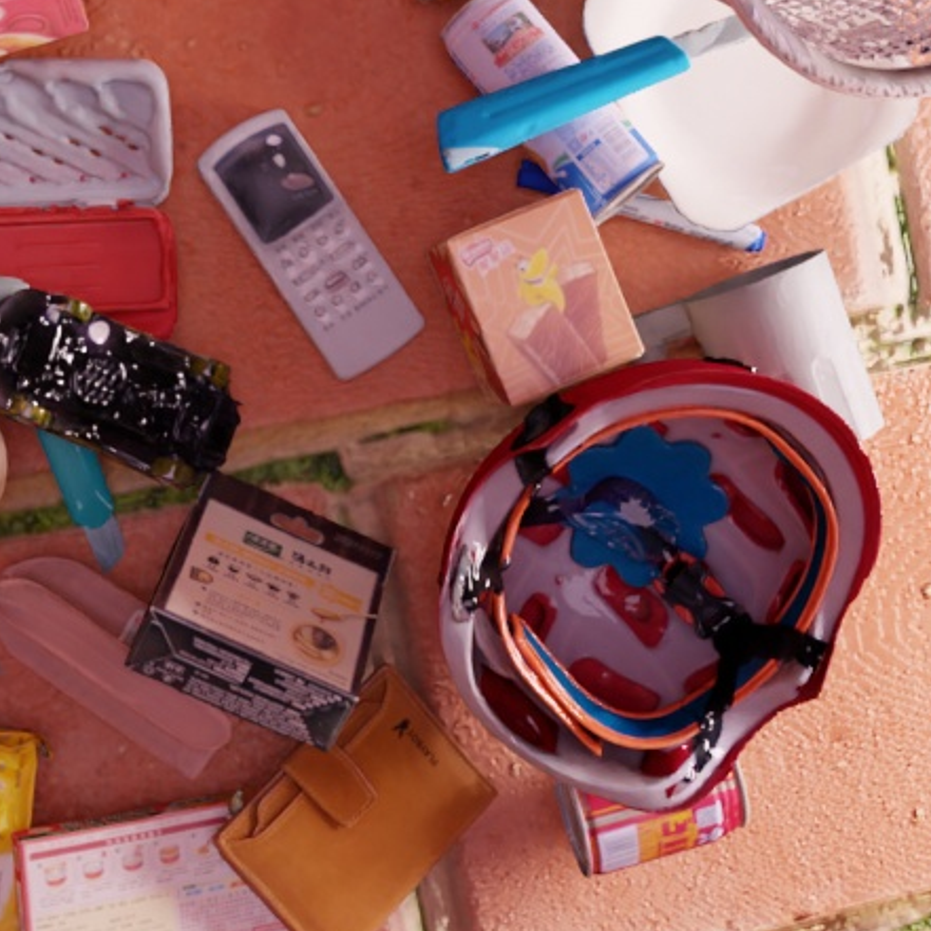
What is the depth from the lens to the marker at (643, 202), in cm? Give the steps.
Edge pixels: (517, 170), (766, 242)
Physical size across the view ≈ 14.6 cm
Size in pixels = √((766 - 517)² + (242 - 170)²) = 259 px
Focal length ≈ 1940 px
Depth = focal length · physical size / size in pixels = 1940 · 14.6 / 259 = 109.4 cm
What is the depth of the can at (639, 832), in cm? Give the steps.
Edge pixels: (565, 827), (747, 812)
Physical size across the view ≈ 10.0 cm
Size in pixels = √((747 - 565)² + (827 - 812)²) = 183 px
Depth = focal length · physical size / size in pixels = 1940 · 10.0 / 183 = 106.0 cm
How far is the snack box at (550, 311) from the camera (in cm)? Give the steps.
Edge pixels: (502, 216), (572, 385)
Physical size across the view ≈ 9.8 cm
Size in pixels = √((572 - 502)² + (385 - 216)²) = 183 px
Depth = focal length · physical size / size in pixels = 1940 · 9.8 / 183 = 103.9 cm
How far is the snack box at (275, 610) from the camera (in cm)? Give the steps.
Edge pixels: (162, 571), (371, 665)
Physical size across the view ≈ 11.9 cm
Size in pixels = √((371 - 162)² + (665 - 571)²) = 229 px
Depth = focal length · physical size / size in pixels = 1940 · 11.9 / 229 = 100.8 cm
